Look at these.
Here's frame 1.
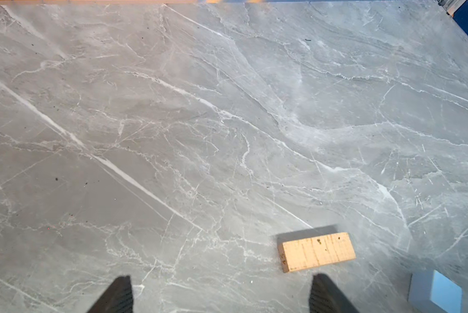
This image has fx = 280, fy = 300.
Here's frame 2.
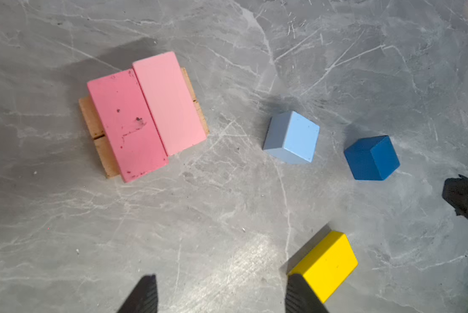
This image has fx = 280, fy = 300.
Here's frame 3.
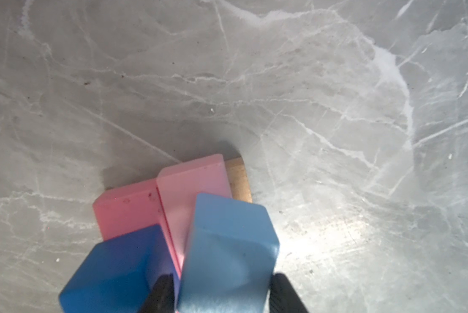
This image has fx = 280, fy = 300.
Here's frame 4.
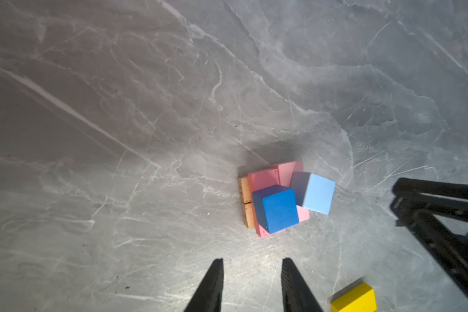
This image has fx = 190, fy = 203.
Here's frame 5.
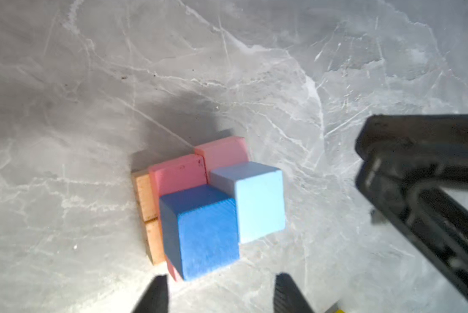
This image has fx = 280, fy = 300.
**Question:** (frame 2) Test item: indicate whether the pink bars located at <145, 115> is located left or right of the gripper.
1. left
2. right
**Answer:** 1

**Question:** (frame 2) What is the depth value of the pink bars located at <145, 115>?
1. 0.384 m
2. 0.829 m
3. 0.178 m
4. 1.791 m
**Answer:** 3

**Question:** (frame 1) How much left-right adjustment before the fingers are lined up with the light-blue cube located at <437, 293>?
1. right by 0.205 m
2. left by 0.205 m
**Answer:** 1

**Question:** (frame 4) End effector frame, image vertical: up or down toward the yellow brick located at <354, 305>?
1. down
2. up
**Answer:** 1

